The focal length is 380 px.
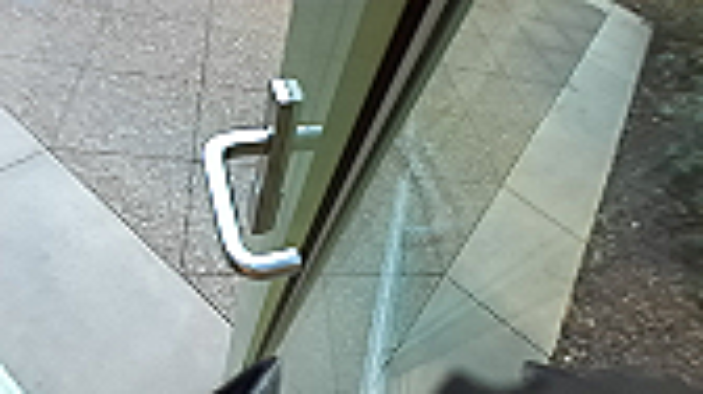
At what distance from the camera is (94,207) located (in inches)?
48.01

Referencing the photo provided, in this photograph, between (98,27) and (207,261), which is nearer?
(207,261)

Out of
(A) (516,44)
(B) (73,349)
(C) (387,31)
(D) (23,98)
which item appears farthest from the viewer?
(D) (23,98)

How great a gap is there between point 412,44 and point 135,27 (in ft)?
6.02

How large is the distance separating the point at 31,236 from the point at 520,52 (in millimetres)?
1378

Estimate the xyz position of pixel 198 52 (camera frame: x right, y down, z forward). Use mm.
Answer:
(-669, -639, 1670)

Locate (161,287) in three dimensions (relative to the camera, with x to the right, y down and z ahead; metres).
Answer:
(-0.572, 0.273, 1.144)

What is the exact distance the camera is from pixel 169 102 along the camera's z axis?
4.884 ft

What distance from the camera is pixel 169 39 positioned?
1.66m

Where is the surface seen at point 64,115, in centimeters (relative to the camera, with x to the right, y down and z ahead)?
(-101.5, -29.0, 134.3)

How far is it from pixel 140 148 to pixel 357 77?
4.415 feet

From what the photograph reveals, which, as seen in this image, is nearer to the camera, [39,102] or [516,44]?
[516,44]

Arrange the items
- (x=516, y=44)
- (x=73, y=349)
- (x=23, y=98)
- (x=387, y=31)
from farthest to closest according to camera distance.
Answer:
(x=23, y=98) > (x=73, y=349) > (x=516, y=44) > (x=387, y=31)

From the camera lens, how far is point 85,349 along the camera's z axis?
1017 mm

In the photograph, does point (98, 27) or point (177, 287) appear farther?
point (98, 27)

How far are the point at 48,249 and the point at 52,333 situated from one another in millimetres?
255

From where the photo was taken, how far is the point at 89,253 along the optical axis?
1149 mm

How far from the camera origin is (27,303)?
104.0 centimetres

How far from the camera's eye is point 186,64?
5.295 feet

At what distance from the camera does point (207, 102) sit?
1.54 m

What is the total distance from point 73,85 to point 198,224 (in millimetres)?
743

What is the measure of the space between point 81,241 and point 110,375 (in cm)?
41.6

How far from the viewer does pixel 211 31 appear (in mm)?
1758
